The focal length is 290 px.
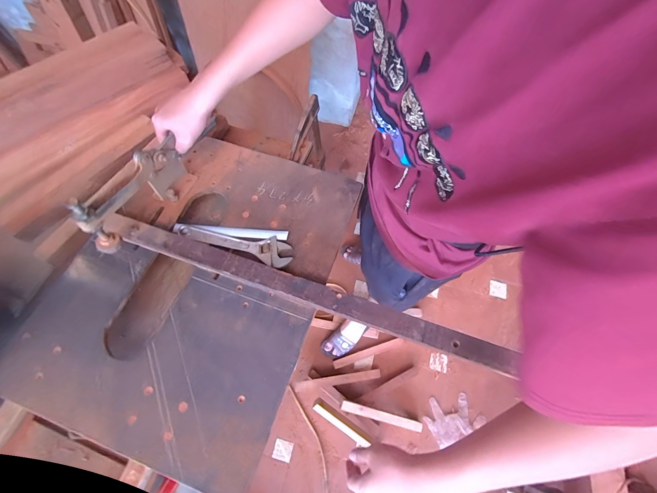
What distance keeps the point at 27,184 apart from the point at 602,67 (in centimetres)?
83.1

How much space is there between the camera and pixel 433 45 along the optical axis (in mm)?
181

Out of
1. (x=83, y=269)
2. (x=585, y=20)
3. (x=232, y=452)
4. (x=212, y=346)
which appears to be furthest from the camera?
(x=83, y=269)

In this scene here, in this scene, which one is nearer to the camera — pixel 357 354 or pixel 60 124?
pixel 60 124

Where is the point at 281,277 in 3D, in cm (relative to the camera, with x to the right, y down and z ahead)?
(-7.1, 4.6, 43.5)

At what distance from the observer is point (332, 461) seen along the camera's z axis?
1093 mm

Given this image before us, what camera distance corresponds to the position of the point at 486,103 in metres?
0.159

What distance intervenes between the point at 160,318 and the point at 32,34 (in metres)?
2.073

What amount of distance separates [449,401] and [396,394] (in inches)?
8.86

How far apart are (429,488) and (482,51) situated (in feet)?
1.338

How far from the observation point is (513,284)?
1.291m

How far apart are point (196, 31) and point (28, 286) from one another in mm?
1146

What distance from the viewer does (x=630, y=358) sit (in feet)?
0.477

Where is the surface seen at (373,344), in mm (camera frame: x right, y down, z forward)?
(189, 412, 1223)

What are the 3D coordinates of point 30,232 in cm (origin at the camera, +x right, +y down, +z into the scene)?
(-55.6, -2.6, 53.8)

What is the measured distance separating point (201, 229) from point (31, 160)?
0.406 metres

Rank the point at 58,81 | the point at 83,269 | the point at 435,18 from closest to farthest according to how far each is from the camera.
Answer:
the point at 435,18
the point at 83,269
the point at 58,81

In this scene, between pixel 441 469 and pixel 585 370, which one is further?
pixel 441 469

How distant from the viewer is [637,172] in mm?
105

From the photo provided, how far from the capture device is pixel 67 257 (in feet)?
1.709

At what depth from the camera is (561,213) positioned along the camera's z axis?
0.139m

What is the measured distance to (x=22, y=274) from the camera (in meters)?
0.508
